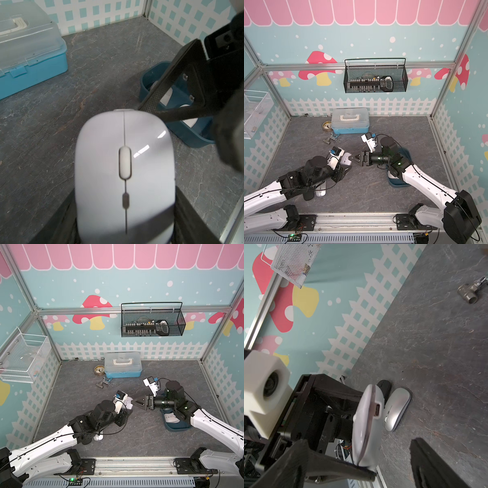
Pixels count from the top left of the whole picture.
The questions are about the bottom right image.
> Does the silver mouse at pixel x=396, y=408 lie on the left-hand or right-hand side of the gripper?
right
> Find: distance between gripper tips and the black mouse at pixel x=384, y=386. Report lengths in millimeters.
355 millimeters
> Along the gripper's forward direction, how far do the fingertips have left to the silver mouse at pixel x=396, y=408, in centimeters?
22.8 centimeters
